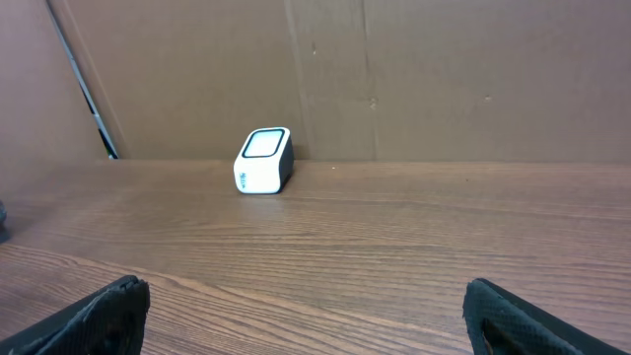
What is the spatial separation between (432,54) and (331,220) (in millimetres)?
320

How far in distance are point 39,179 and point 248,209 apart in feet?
2.45

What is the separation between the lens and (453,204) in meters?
0.47

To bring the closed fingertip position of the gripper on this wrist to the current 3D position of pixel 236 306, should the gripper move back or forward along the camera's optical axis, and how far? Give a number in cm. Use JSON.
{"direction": "forward", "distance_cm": 25.5}

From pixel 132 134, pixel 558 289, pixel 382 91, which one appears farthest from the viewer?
pixel 132 134

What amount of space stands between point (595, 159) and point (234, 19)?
689mm

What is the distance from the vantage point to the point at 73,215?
63.9 cm

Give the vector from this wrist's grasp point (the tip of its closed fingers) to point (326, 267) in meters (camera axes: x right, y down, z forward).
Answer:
(0.017, 0.075, 0.290)

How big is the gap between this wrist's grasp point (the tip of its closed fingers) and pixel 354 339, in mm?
230

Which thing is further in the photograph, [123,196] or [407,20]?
[123,196]

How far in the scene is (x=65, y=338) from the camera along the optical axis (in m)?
0.06

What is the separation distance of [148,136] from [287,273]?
0.75 meters

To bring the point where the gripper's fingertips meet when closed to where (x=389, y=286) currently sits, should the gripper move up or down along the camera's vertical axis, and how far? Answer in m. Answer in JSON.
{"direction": "down", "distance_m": 0.083}

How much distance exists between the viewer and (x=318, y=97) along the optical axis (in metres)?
0.64

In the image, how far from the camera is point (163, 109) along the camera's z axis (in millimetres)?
855

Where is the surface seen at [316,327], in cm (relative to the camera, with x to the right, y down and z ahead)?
(0.4, 14.6, 30.8)

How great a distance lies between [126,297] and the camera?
83 mm

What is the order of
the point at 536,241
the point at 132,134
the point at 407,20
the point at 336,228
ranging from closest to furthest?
the point at 536,241
the point at 336,228
the point at 407,20
the point at 132,134

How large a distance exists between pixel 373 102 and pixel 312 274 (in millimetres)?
361

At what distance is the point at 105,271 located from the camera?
444 mm

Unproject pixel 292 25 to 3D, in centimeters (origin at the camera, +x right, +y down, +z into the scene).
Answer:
(-3.8, -28.2, 59.6)

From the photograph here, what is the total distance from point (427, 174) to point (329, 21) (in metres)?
0.32

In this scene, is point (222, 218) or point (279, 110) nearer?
point (222, 218)

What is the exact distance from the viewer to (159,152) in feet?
3.12

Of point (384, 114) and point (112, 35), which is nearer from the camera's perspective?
point (384, 114)

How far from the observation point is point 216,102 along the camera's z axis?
76.0 cm

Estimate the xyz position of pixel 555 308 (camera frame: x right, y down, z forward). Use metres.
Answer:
(0.221, 0.120, 0.288)
